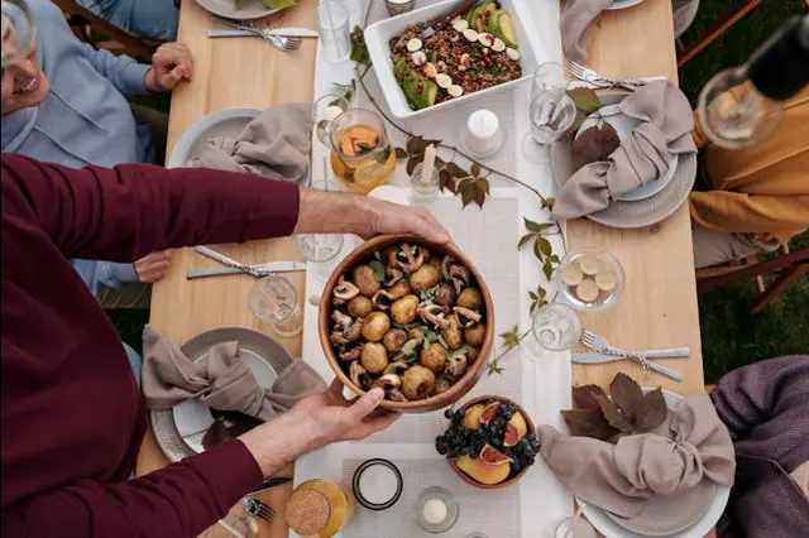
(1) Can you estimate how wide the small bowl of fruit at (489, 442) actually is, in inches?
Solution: 6.1in wide.
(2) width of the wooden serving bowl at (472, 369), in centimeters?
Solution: 28.0cm or so.
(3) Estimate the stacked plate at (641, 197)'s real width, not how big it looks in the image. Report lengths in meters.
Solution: It measures about 0.233m.
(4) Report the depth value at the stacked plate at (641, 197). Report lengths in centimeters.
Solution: The depth is 199.8cm.
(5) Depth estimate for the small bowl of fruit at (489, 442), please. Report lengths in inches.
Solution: Close to 71.3in.
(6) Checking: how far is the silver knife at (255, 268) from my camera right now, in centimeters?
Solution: About 203.2cm.
